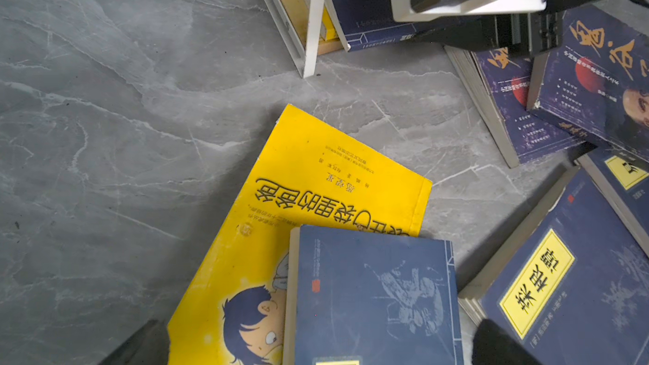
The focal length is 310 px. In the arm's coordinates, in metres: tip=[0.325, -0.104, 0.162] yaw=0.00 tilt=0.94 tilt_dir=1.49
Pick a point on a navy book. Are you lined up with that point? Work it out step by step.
Navy book: pixel (372, 361)
Where the gripper would land if it went straight down: (298, 336)
Error right in the image ≈ 0.049 m
Error up in the image ≈ -0.014 m
Image right, in the arm's axes = (cos(yaw), sin(yaw)) = (cos(0.00), sin(0.00)) = (1.000, 0.000)
Image up, in the arm's axes = (-sin(yaw), cos(yaw)) = (0.000, 1.000)
Move = error right · image right + error up · image up = 0.049 · (1.000, 0.000) + (-0.014) · (0.000, 1.000) = (0.049, -0.014) m
Target = tip + move = (0.325, -0.104) + (0.049, -0.014) = (0.374, -0.118) m
Length of the move = √(0.049² + (-0.014)²) = 0.051 m
Lined up (within 0.02 m)? 0.051 ≥ 0.02, so no
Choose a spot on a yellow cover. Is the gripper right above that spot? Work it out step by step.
Yellow cover: pixel (320, 179)
Where the gripper would land if it went straight down: (298, 336)
Error right in the image ≈ 0.015 m
Error up in the image ≈ 0.105 m
Image right, in the arm's axes = (cos(yaw), sin(yaw)) = (cos(0.00), sin(0.00)) = (1.000, 0.000)
Image up, in the arm's axes = (-sin(yaw), cos(yaw)) = (0.000, 1.000)
Move = error right · image right + error up · image up = 0.015 · (1.000, 0.000) + 0.105 · (0.000, 1.000) = (0.015, 0.105) m
Target = tip + move = (0.325, -0.104) + (0.015, 0.105) = (0.340, 0.001) m
Length of the move = √(0.015² + 0.105²) = 0.106 m
Lined up (within 0.02 m)? 0.106 ≥ 0.02, so no
